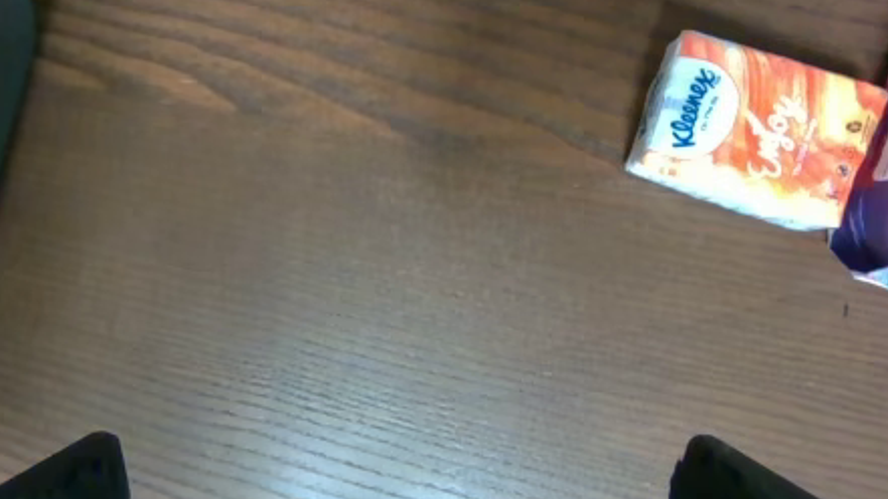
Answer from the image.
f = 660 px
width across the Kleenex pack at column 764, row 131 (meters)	0.075
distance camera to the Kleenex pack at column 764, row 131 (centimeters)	22.9
